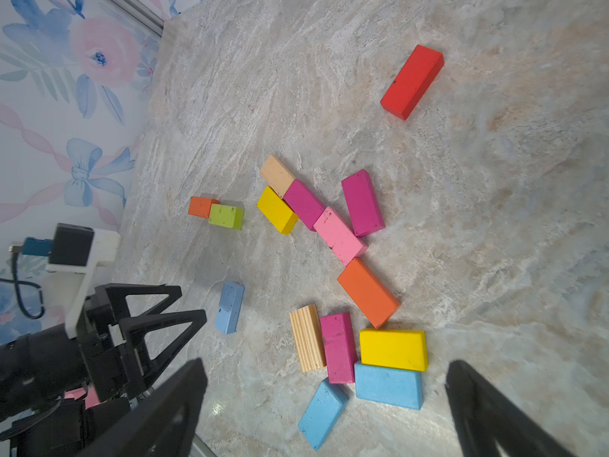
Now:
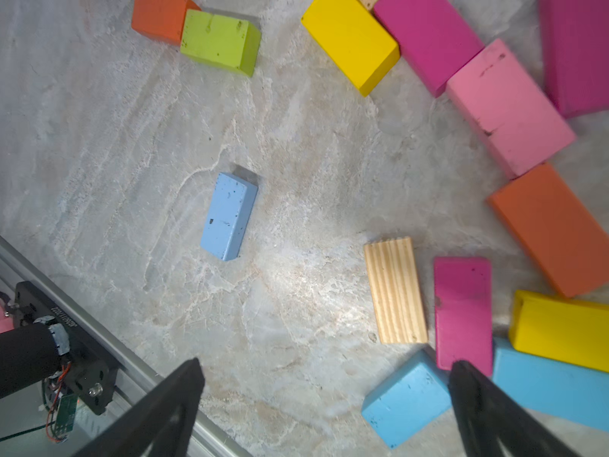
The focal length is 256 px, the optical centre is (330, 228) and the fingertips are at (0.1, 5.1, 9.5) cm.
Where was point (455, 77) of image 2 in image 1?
[315, 223]
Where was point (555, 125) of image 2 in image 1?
[354, 241]
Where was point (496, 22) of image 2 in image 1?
[334, 195]
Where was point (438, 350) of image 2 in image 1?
[328, 371]
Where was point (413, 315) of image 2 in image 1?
[314, 351]
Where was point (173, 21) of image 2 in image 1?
[206, 209]
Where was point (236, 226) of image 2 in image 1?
[232, 312]
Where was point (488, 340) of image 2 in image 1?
[349, 359]
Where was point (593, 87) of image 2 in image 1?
[363, 223]
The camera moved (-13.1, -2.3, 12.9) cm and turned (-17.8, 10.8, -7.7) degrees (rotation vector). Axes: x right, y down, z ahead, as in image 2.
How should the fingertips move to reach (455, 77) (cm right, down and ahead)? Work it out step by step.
Same point in image 1: (315, 223)
Lens distortion: small
With the camera's turn undone = (315, 223) rotated by (17.8, -10.8, 7.7) degrees = (269, 133)
Shift in x = 269 - 455 = -186 px
Pixels from centre = 269 - 330 = -61 px
Depth = (focal length * move right - pixels from centre * move ahead) / shift = (256 * (-13.1) - (-61) * 12.9) / (-186) = (-3353.6 - (-786.9)) / (-186) = -2566.7 / (-186) = 13.8 cm
Right of the camera ≈ 6.8 cm
Down from the camera ≈ -7.6 cm
Offset = (right, down, depth) - fingertips = (6.8, -7.6, 13.8) - (0.1, 5.1, 9.5) = (6.7, -12.7, 4.3) cm
Between the fingers? no
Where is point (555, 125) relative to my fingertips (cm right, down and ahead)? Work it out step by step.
Same point in image 1: (354, 241)
Lens distortion: small
With the camera's turn undone = (354, 241) rotated by (17.8, -10.8, 7.7) degrees = (309, 160)
Shift in x = 309 - 555 = -246 px
Pixels from centre = 309 - 330 = -21 px
Depth = (focal length * move right - pixels from centre * move ahead) / shift = (256 * (-13.1) - (-21) * 12.9) / (-246) = (-3353.6 - (-270.9)) / (-246) = -3082.7 / (-246) = 12.5 cm
Right of the camera ≈ 11.0 cm
Down from the camera ≈ -4.7 cm
Offset = (right, down, depth) - fingertips = (11.0, -4.7, 12.5) - (0.1, 5.1, 9.5) = (10.9, -9.8, 3.0) cm
Between the fingers? no
